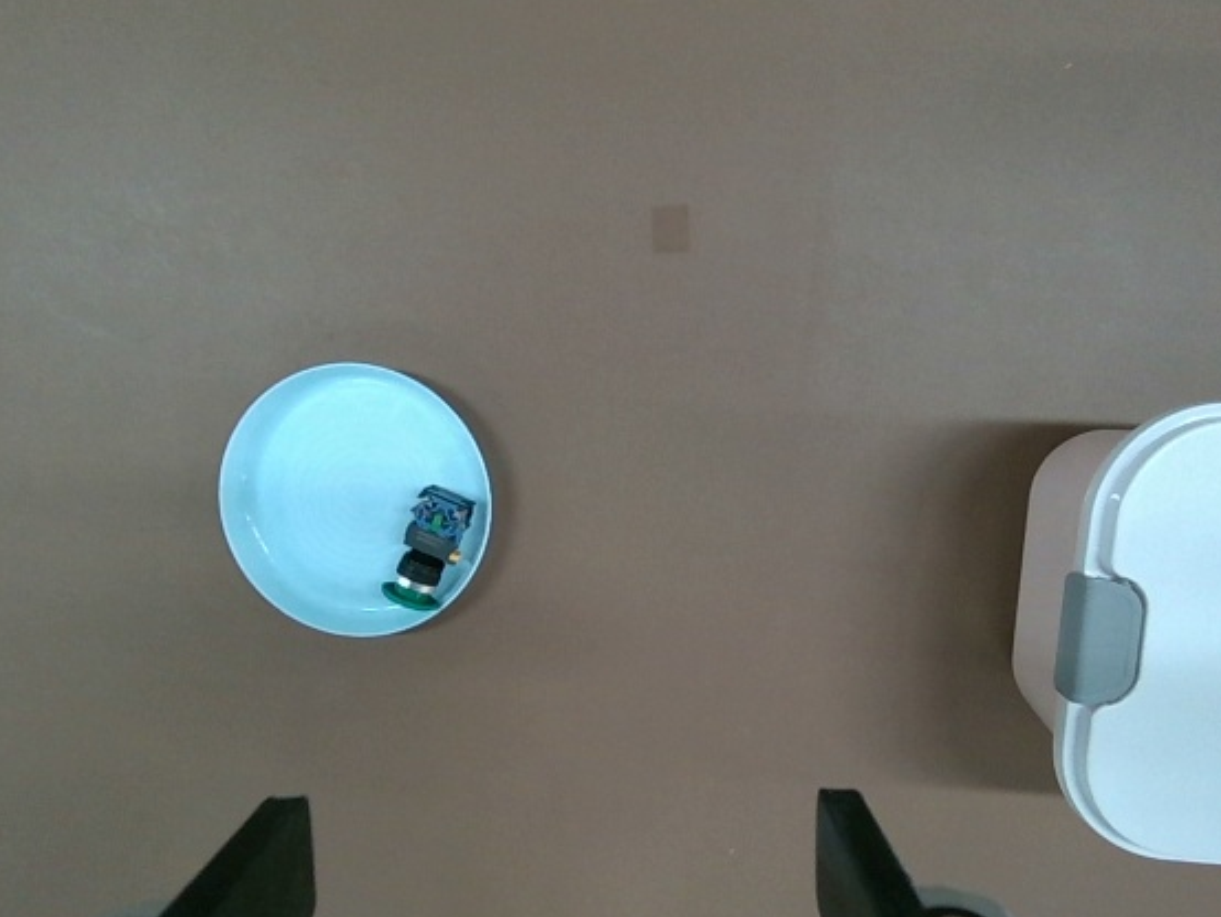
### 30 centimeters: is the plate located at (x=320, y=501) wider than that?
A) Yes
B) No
B) No

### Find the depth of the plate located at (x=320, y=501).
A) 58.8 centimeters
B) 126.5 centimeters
A) 58.8 centimeters

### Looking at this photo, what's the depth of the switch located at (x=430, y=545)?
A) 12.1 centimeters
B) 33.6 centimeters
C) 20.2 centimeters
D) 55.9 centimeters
D) 55.9 centimeters

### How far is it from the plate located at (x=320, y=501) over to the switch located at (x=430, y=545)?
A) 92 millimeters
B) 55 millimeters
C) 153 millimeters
A) 92 millimeters

